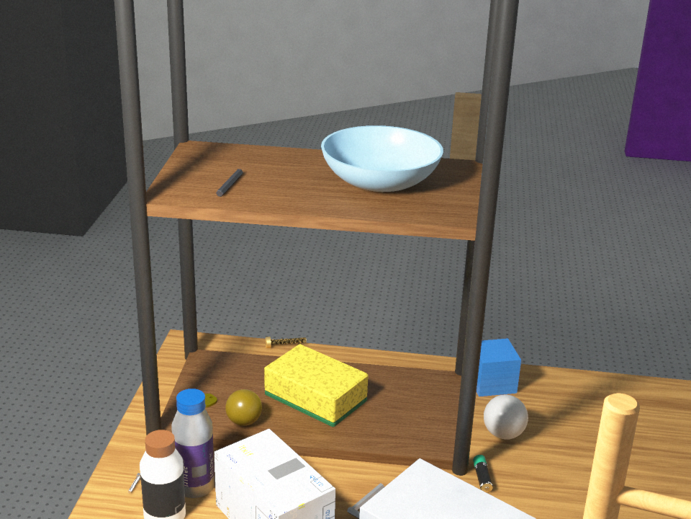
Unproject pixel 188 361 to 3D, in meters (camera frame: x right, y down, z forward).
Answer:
(-0.204, 0.132, 1.339)

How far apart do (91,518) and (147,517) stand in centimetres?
6.2

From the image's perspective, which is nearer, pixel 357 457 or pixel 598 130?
pixel 357 457

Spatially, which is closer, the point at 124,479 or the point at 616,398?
the point at 616,398

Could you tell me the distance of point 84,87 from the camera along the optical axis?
3.439 metres

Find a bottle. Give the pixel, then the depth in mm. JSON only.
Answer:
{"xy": [162, 478], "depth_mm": 1053}

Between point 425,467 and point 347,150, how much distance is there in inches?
14.23

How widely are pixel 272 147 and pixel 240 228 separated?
2.447 m

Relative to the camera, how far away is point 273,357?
4.438 feet

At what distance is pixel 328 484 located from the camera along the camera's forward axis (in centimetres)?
104.3

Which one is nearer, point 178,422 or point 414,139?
point 178,422

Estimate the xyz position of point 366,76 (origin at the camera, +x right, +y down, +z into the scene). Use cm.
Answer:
(9.4, -84.0, 474.4)

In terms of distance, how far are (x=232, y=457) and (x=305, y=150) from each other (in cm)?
36.8

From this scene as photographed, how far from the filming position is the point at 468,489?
3.579 feet

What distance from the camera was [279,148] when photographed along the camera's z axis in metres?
1.213

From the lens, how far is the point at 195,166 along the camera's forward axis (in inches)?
45.57

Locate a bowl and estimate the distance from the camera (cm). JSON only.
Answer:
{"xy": [381, 156], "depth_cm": 117.3}

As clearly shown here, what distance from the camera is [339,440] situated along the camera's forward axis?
1.204m

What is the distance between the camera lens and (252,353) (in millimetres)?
1385
